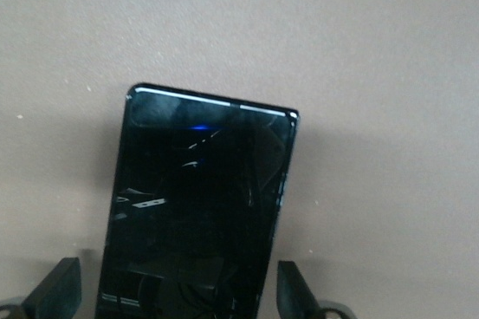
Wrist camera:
Operator: For the fingertips to meet the phone seen at 204,159, what sideways, vertical and forward/back shift is required in millimetres? Just the number. Count right and down and forward as positive.
Robot: (+11, -57, -19)
